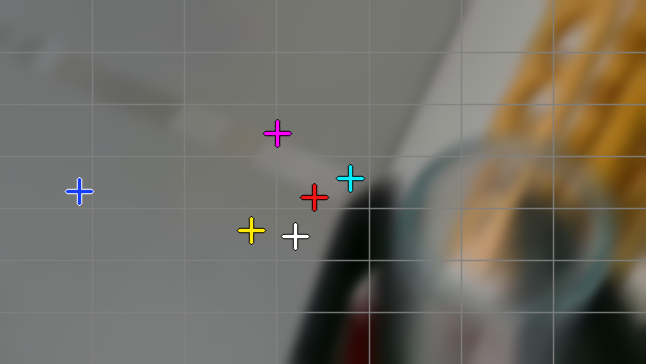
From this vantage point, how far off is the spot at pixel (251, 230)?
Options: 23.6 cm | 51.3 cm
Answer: 51.3 cm
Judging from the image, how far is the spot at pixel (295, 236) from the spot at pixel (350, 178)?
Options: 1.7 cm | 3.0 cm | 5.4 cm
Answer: 5.4 cm
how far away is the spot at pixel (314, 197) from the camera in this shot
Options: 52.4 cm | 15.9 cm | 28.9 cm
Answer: 52.4 cm
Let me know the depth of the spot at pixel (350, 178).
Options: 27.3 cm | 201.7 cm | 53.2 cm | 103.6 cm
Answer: 53.2 cm
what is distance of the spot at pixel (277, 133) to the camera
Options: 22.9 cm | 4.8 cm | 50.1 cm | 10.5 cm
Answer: 50.1 cm
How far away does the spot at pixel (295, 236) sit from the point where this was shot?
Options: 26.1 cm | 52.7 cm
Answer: 52.7 cm
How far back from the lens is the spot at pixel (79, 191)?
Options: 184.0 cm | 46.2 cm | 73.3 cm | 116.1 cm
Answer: 46.2 cm
